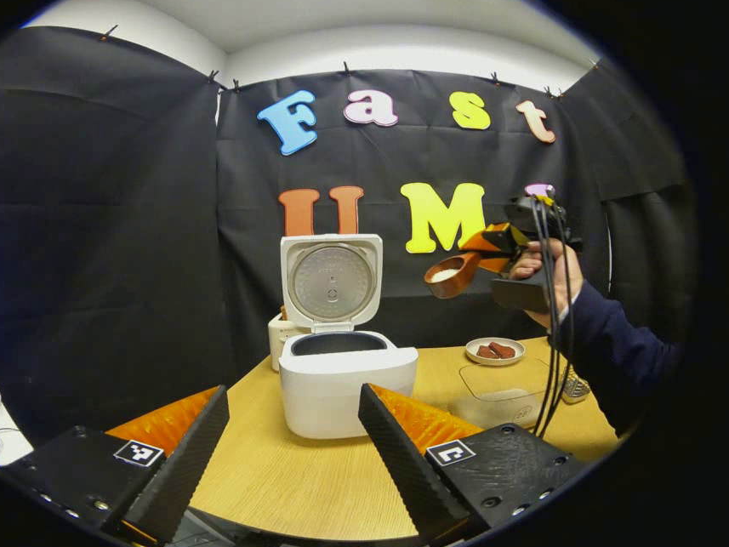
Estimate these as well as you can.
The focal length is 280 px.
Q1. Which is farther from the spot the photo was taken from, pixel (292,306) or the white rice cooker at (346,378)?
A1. pixel (292,306)

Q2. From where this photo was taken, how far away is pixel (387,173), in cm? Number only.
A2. 97.6

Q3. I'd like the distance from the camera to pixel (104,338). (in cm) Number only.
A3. 45.2

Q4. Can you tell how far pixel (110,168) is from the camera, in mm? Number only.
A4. 452

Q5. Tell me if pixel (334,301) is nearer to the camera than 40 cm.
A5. No.

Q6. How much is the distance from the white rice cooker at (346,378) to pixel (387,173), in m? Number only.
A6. 0.871

